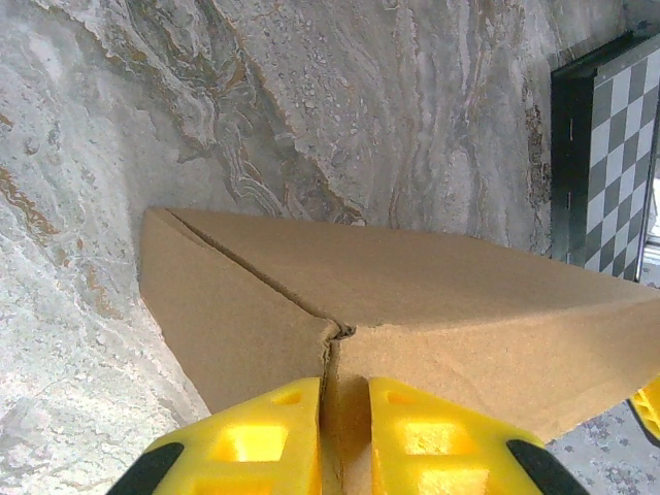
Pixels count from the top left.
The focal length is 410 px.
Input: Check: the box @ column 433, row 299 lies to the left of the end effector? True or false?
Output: False
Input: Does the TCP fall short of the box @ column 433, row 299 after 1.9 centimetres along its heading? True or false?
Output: True
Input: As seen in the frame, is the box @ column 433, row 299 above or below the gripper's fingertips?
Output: Above
